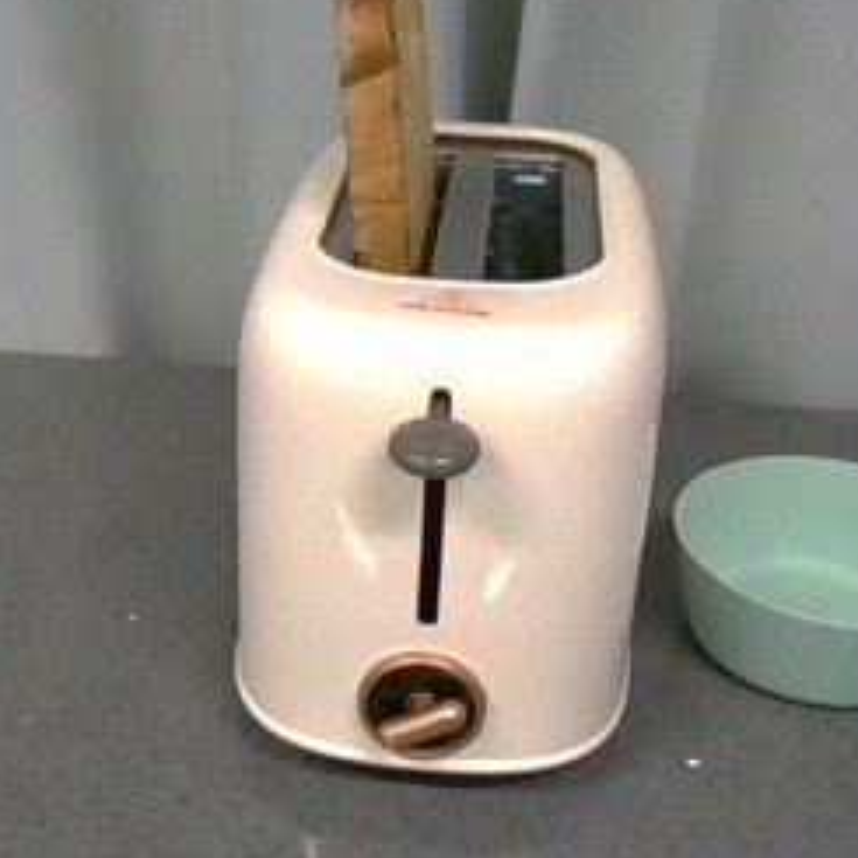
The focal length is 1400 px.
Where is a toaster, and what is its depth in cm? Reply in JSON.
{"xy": [450, 421], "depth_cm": 36.9}
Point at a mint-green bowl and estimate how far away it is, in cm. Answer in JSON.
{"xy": [838, 579], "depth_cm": 57.4}
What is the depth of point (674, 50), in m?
0.631
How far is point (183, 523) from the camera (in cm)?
60.9
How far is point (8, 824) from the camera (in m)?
0.444
